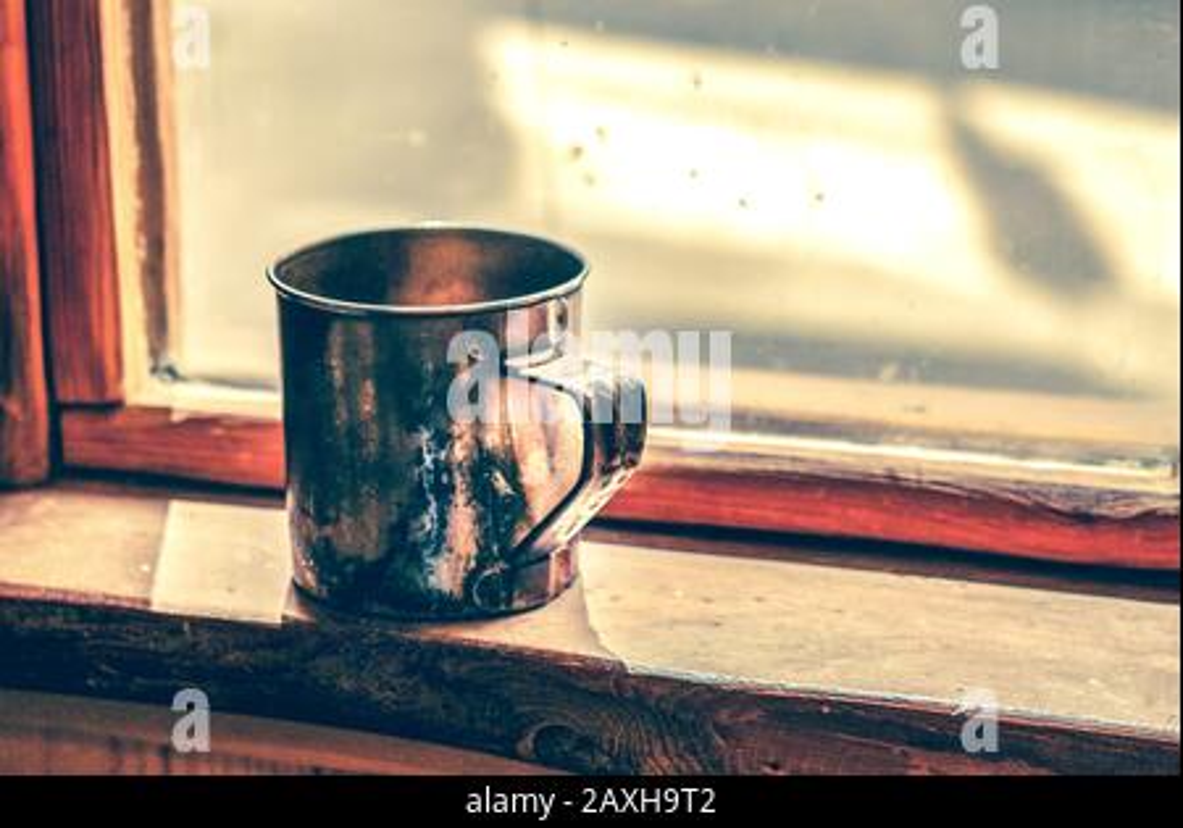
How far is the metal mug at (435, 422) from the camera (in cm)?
96.7
